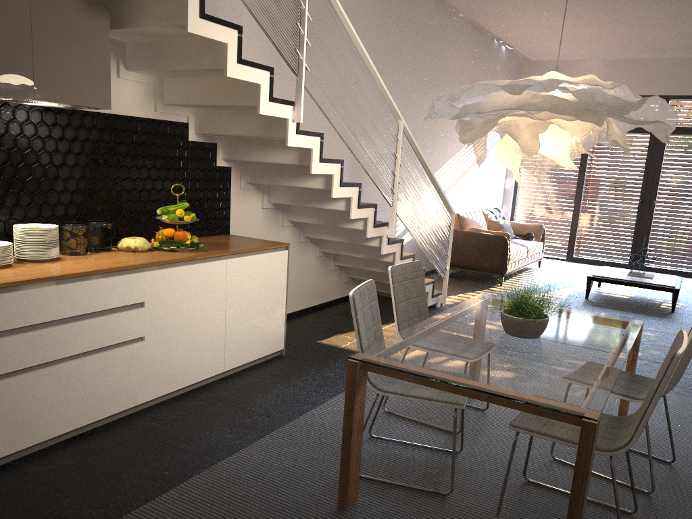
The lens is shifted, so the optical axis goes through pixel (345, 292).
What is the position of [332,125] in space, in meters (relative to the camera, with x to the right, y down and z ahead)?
(-0.09, -1.16, 4.17)

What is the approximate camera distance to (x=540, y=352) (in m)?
2.78

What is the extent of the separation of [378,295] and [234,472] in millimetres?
4324

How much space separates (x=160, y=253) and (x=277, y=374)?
3.95 ft

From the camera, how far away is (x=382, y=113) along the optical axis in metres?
4.74

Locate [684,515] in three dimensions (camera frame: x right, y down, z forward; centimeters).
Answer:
(158, 104, 280)

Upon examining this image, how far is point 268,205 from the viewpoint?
517 centimetres

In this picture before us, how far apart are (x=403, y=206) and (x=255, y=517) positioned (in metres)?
3.41

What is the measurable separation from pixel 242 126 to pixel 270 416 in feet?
6.39

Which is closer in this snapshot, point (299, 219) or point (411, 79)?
point (299, 219)

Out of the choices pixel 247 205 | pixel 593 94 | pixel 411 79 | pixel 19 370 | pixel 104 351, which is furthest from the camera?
pixel 411 79

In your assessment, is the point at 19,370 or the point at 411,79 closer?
the point at 19,370

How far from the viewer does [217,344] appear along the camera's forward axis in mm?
4008

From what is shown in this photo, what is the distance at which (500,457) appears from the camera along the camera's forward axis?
3.25 metres

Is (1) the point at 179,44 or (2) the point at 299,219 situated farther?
(2) the point at 299,219

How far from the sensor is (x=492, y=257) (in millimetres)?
8107

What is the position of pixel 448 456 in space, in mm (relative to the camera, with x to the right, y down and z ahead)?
(551, 883, 3221)

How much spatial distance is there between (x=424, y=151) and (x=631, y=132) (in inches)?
177

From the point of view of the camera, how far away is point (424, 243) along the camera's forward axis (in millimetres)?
5892

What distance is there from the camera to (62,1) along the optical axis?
117 inches

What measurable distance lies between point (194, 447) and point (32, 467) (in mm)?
755

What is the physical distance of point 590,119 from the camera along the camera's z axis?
2355 millimetres

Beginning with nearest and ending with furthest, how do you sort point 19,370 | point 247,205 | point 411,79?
point 19,370, point 247,205, point 411,79
